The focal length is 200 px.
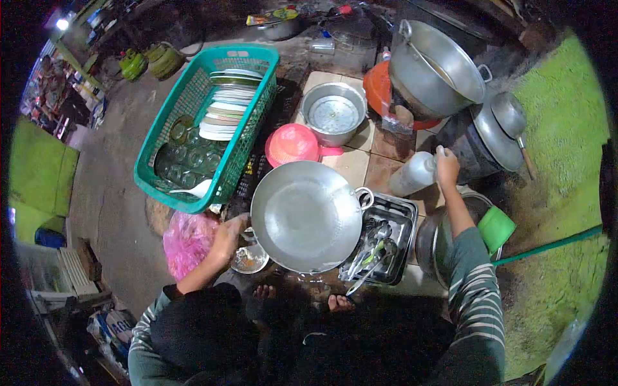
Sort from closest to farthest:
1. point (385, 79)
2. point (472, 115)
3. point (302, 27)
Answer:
point (472, 115) → point (385, 79) → point (302, 27)

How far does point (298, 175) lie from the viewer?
0.545 m

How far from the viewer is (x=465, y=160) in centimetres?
55.1

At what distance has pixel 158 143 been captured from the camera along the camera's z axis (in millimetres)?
572

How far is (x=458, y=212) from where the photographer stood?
34.5cm

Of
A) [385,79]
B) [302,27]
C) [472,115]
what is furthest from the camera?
[302,27]

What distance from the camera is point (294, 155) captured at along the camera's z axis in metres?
0.665

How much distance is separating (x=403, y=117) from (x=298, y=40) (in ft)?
2.650

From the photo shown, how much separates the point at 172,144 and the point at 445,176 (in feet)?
2.875

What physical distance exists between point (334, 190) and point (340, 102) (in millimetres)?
385

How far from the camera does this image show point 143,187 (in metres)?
0.472

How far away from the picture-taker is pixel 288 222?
1.660 ft

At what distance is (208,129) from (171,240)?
43.5cm

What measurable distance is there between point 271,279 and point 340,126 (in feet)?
2.038

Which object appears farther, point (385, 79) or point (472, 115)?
point (385, 79)

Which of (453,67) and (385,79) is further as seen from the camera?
(385,79)

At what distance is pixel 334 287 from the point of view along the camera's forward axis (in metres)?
0.683

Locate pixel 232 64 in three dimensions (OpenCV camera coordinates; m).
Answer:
(-0.346, -0.528, 0.675)

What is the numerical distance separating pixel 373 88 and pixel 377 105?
0.225 ft

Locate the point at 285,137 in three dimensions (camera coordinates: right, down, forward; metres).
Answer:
(-0.097, -0.173, 0.658)

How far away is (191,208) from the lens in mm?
464

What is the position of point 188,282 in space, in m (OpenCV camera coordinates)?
(-0.235, 0.177, 0.287)
